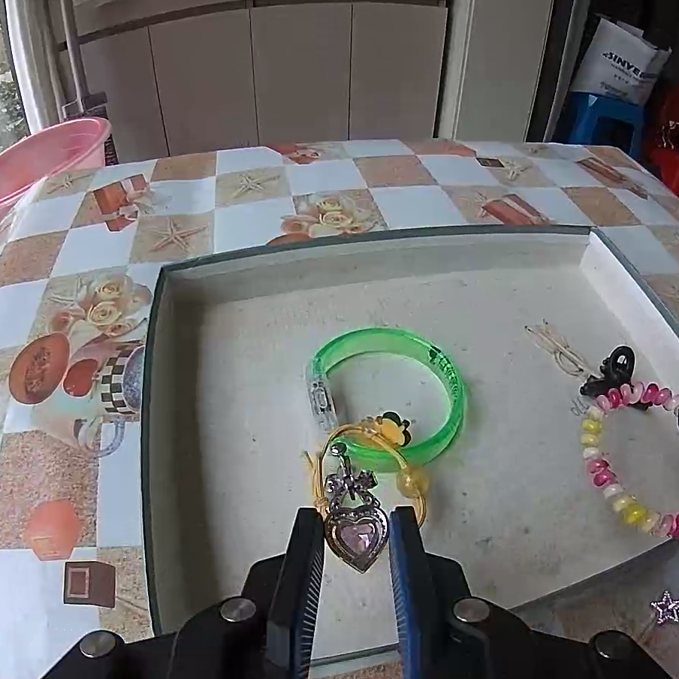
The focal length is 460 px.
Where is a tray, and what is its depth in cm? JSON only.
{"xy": [241, 321], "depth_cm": 26.0}
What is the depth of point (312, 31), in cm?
100.8
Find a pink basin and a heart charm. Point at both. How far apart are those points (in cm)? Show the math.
Pink basin: pixel (70, 144), depth ≈ 81.2 cm
Heart charm: pixel (354, 531), depth ≈ 12.7 cm
Difference across the image ≈ 93.2 cm
Depth difference = 81.2 - 12.7 = 68.5 cm
Straight-line distance = √(difference across the image² + depth difference²) = √(93.2² + 68.5²) = 115.7 cm
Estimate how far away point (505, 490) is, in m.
0.201
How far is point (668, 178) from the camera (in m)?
1.339
